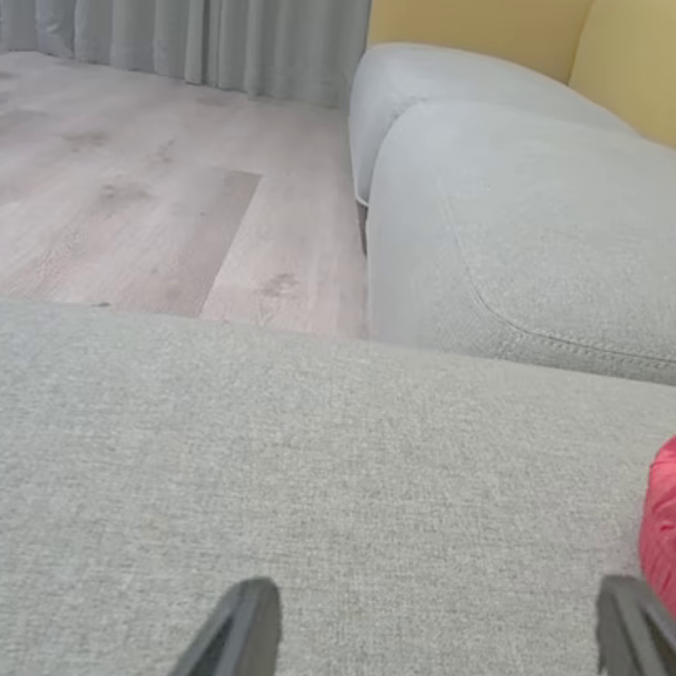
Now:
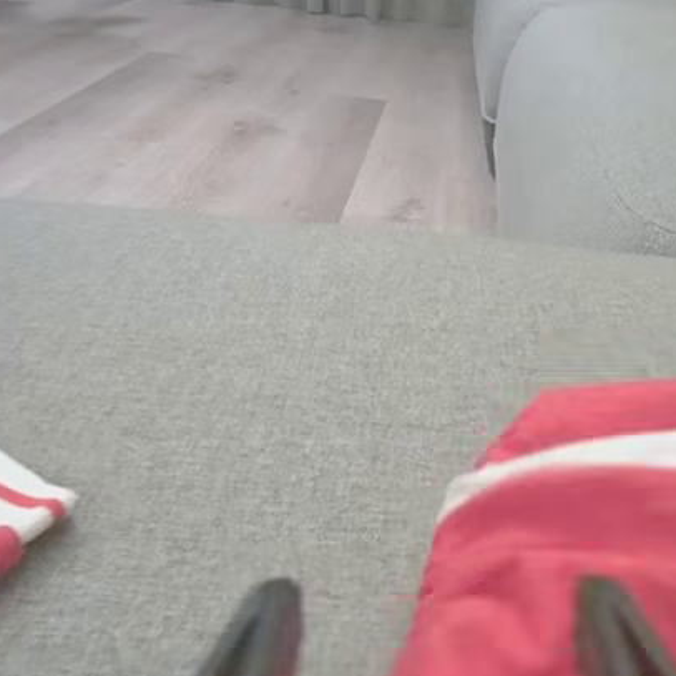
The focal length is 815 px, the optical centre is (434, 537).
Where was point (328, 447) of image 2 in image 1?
[147, 583]
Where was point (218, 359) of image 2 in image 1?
[35, 477]
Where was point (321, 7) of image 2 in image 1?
[199, 78]
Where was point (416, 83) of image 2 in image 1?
[291, 160]
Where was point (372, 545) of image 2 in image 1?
out of view
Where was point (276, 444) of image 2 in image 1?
[90, 579]
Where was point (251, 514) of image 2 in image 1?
[53, 665]
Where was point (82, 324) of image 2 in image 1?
out of view
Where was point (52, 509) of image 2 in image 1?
out of view
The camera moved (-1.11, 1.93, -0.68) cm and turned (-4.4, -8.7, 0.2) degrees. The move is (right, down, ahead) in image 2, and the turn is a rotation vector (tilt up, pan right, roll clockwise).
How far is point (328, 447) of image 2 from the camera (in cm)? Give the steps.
In image 1: (147, 583)
Lens distortion: small
Without the rotation = (147, 583) rotated by (4.4, 8.7, -0.2) degrees = (280, 520)
Shift in y = 520 - 447 = 73 px
Pixels from centre = 520 - 537 = -17 px
Depth = (focal length × move down - pixels from centre × move ahead) / shift = (815 × 1.93 - (-17) × (-0.68)) / 73 = (1572.95 - 11.56) / 73 = 1561.39 / 73 = 21.4 cm
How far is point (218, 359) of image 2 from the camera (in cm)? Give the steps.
In image 1: (35, 477)
Lens distortion: small
Without the rotation = (35, 477) rotated by (4.4, 8.7, -0.2) degrees = (176, 420)
Shift in y = 420 - 359 = 61 px
Pixels from centre = 420 - 537 = -117 px
Depth = (focal length × move down - pixels from centre × move ahead) / shift = (815 × 1.93 - (-117) × (-0.68)) / 61 = (1572.95 - 79.56) / 61 = 1493.39 / 61 = 24.5 cm
